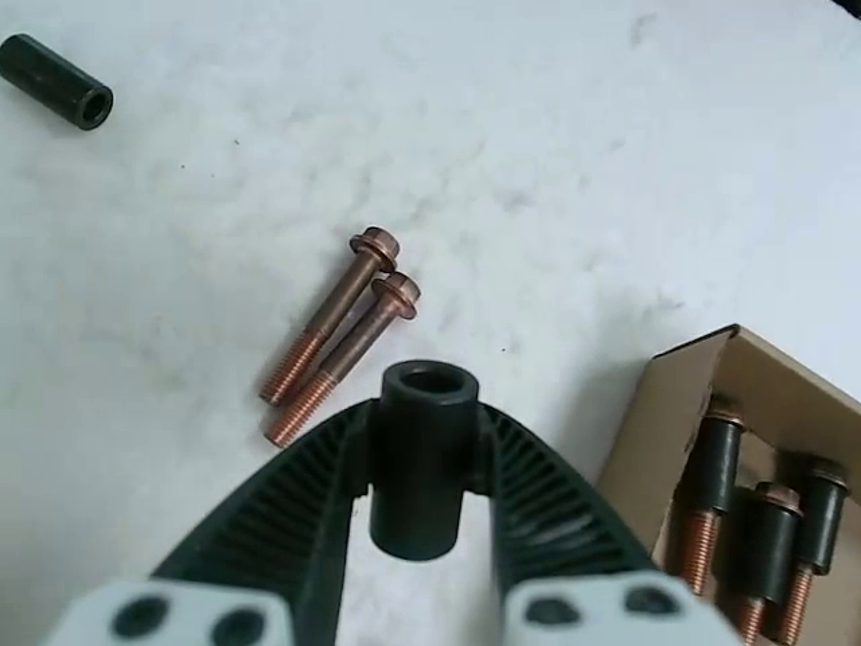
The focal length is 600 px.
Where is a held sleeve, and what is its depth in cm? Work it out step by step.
Location: (429, 464)
Edges: (425, 361), (425, 560)
Size in the image = 560 - 361 = 199 px
True size: about 4.2 cm
Depth = focal length * true size / size in the image = 600 * 4.2 / 199 = 12.7 cm
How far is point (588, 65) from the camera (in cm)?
29.9
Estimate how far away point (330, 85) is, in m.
0.255
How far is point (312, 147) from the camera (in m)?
0.244
